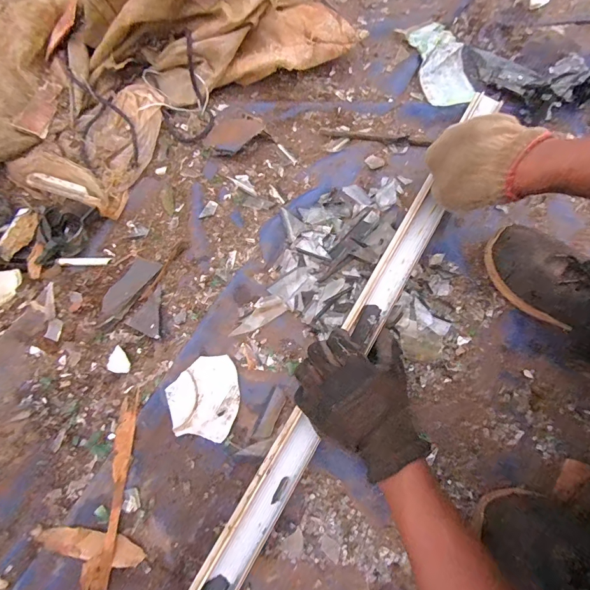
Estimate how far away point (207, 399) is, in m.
0.410
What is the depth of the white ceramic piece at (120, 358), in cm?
44.5
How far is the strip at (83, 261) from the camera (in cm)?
47.5
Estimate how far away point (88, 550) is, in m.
0.379
